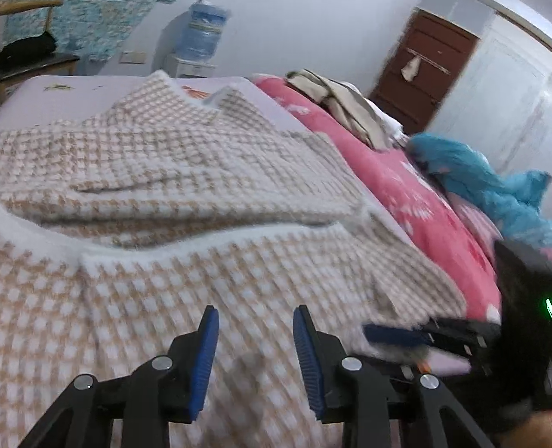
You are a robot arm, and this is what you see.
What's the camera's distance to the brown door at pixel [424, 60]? About 208.5 cm
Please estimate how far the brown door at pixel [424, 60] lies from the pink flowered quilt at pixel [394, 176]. About 265.4 cm
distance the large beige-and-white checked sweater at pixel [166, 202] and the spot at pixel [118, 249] About 4.6 cm
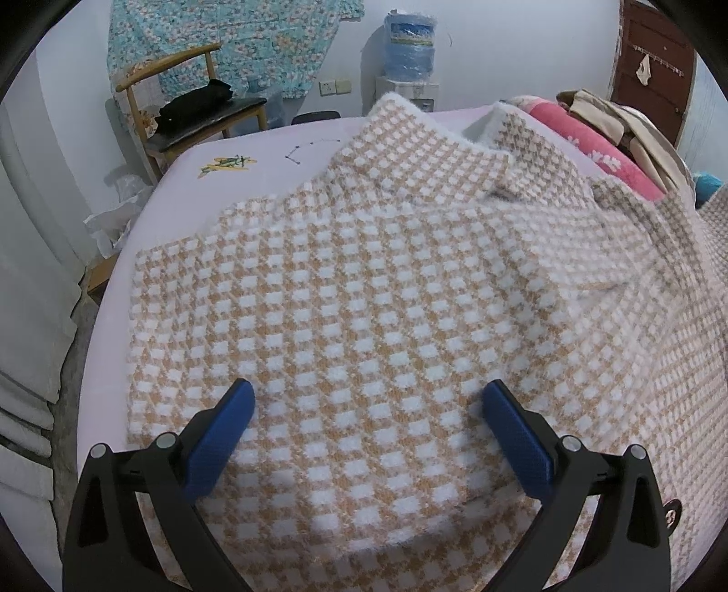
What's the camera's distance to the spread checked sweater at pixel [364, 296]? About 13.9 cm
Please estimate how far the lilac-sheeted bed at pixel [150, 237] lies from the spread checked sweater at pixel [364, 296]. About 20.2 cm
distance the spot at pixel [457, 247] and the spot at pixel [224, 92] About 107.7 cm
